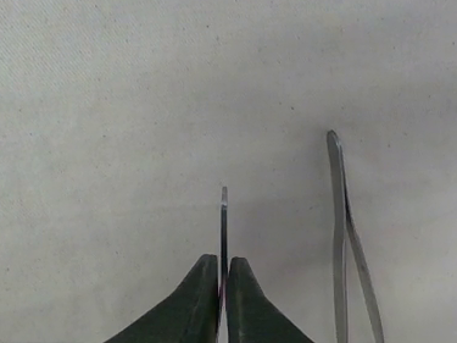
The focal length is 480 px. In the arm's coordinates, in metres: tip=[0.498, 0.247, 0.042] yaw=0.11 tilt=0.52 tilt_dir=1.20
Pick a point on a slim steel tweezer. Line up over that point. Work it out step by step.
Slim steel tweezer: pixel (224, 227)
Going straight down, the gripper lands at: (214, 246)
Error right in the image: about 0.004 m
Error up in the image: about 0.008 m
Image right, in the arm's axes = (cos(yaw), sin(yaw)) = (cos(0.11), sin(0.11)) = (0.994, 0.110)
Image up, in the arm's axes = (-sin(yaw), cos(yaw)) = (-0.110, 0.994)
Move = error right * image right + error up * image up = 0.004 * (0.994, 0.110) + 0.008 * (-0.110, 0.994) = (0.003, 0.008) m
New position = tip + move = (0.498, 0.247) + (0.003, 0.008) = (0.501, 0.255) m
Distance to move = sqrt(0.003^2 + 0.008^2) = 0.009 m
Already lined up (within 0.02 m)? 0.009 < 0.02, so yes
